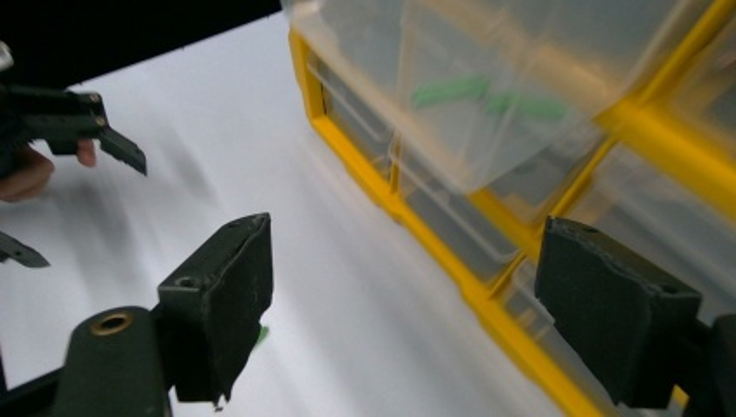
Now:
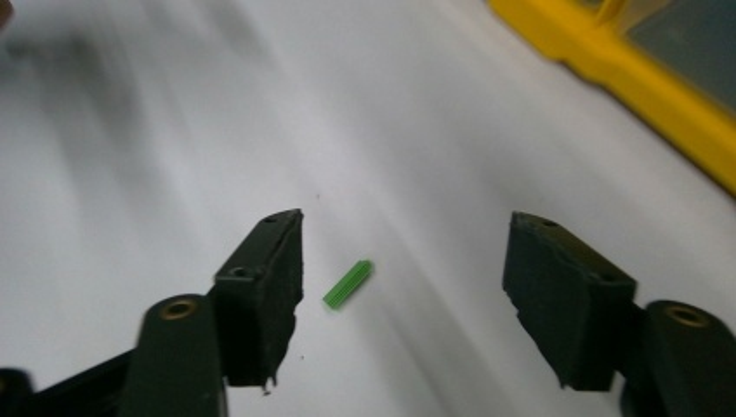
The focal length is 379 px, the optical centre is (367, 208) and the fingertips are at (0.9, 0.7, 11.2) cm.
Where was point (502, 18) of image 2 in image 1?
[352, 176]
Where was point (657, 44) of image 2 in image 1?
[415, 207]
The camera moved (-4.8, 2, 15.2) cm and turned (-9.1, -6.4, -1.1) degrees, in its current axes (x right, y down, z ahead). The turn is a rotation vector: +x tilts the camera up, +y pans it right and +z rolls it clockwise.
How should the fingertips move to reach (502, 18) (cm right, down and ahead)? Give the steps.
Match in image 1: (352, 176)
Lens distortion: small
With the camera's turn undone = (352, 176) rotated by (9.1, 6.4, 1.1) degrees = (396, 114)
Parallax in x = 396 − 502 = -106 px
Pixels from centre = 396 − 367 = 29 px
Depth = (focal length × move right − pixels from centre × move ahead) / parallax = (379 × (-4.8) − 29 × 15.2) / (-106) = (-1819.2 − 440.8) / (-106) = -2260 / (-106) = 21.3 cm
Right of the camera ≈ 7.7 cm
Down from the camera ≈ -10.8 cm
Offset = (right, down, depth) − fingertips = (7.7, -10.8, 21.3) − (0.9, 0.7, 11.2) = (6.8, -11.5, 10.1) cm
Would the fingertips close on that exact spot? no
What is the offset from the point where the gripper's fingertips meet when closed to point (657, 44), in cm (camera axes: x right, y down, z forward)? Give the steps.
Match in image 1: (415, 207)
Lens distortion: small
With the camera's turn undone = (415, 207) rotated by (9.1, 6.4, 1.1) degrees = (460, 147)
Parallax in x = 460 − 657 = -197 px
Pixels from centre = 460 − 367 = 93 px
Depth = (focal length × move right − pixels from centre × move ahead) / parallax = (379 × (-4.8) − 93 × 15.2) / (-197) = (-1819.2 − 1413.6) / (-197) = -3232.8 / (-197) = 16.4 cm
Right of the camera ≈ 12.7 cm
Down from the camera ≈ -7.2 cm
Offset = (right, down, depth) − fingertips = (12.7, -7.2, 16.4) − (0.9, 0.7, 11.2) = (11.8, -7.9, 5.2) cm
Would the fingertips close on that exact spot? no
